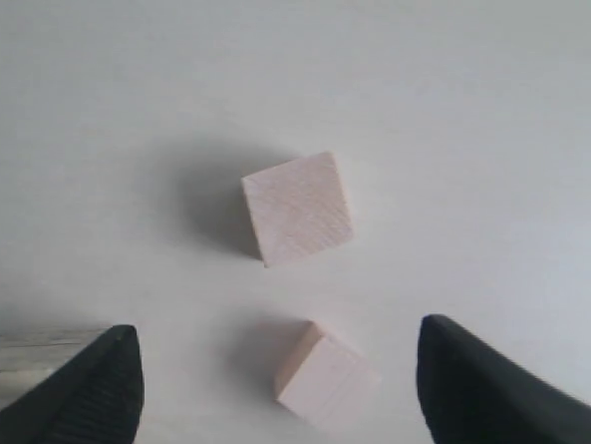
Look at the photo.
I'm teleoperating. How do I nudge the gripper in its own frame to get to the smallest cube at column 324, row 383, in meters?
right 0.028 meters / down 0.094 meters / forward 0.108 meters
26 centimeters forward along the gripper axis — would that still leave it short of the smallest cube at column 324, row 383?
no
